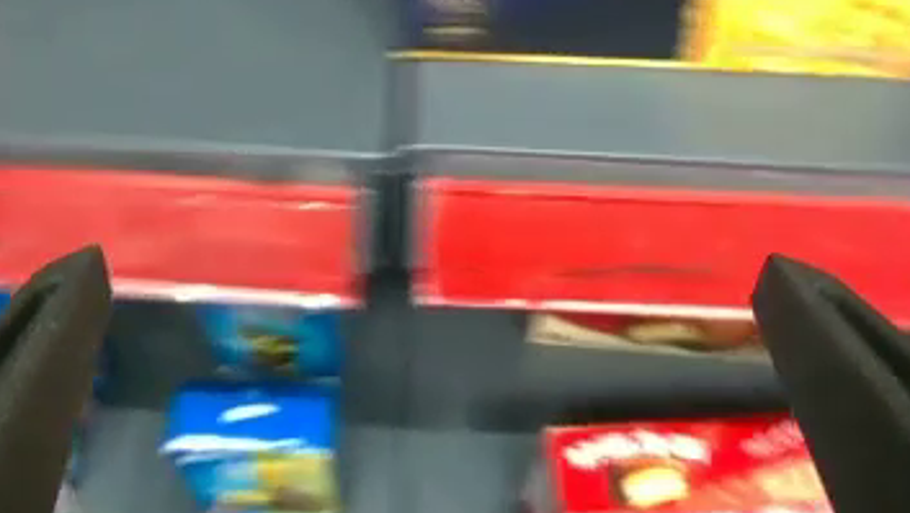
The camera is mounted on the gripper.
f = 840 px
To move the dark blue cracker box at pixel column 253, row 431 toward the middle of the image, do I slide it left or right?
right
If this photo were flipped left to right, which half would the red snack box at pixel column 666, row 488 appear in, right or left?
left
